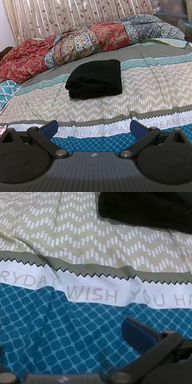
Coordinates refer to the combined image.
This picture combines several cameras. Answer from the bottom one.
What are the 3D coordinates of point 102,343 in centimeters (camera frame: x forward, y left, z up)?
(20.2, -0.9, -5.9)

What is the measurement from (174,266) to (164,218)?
0.092 metres

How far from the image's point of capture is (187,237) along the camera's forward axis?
0.323 meters

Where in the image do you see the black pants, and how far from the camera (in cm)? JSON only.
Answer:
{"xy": [150, 195], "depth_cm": 28.7}

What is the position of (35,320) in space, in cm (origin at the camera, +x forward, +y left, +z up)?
(19.9, 6.3, -3.5)

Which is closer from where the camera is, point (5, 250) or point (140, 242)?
point (5, 250)

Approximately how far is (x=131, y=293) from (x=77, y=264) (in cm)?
8.2

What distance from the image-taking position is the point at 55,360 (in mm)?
183

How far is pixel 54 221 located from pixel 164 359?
28.5 cm

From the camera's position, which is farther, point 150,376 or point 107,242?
point 107,242

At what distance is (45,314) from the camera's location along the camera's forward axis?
20.5 centimetres

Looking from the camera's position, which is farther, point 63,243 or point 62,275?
point 63,243

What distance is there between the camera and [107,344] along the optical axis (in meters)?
0.202

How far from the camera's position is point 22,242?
0.885 ft

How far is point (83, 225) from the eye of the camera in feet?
1.028

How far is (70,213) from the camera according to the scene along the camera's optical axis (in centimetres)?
33.4

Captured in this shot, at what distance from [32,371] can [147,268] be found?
0.654ft

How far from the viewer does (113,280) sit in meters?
0.255
